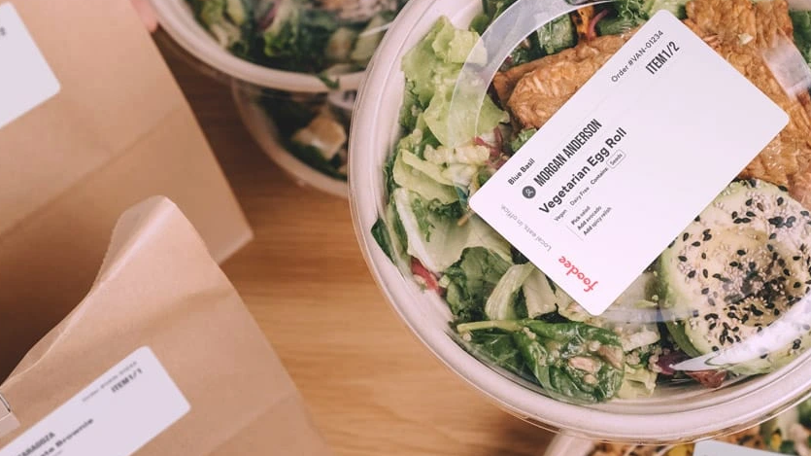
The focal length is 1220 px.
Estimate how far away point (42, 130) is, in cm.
46.4
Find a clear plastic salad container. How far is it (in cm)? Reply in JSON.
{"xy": [723, 263], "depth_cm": 40.3}
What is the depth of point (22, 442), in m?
0.377
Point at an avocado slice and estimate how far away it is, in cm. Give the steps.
Position in the image: (746, 272)
Opposite edges: (685, 350), (797, 203)
Apparent size = √((797 − 685)² + (350 − 203)²) = 185 px
True size ≈ 6.1 cm
Distance = focal length × true size ÷ apparent size = 1220 × 6.1 ÷ 185 = 40.2 cm
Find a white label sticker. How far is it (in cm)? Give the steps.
Position in the image: (629, 160)
Opposite edges: (526, 257), (729, 65)
Apparent size = √((729 − 526)² + (257 − 65)²) = 279 px
True size ≈ 9.1 cm
Distance = focal length × true size ÷ apparent size = 1220 × 9.1 ÷ 279 = 39.8 cm
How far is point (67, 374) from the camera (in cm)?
37.4
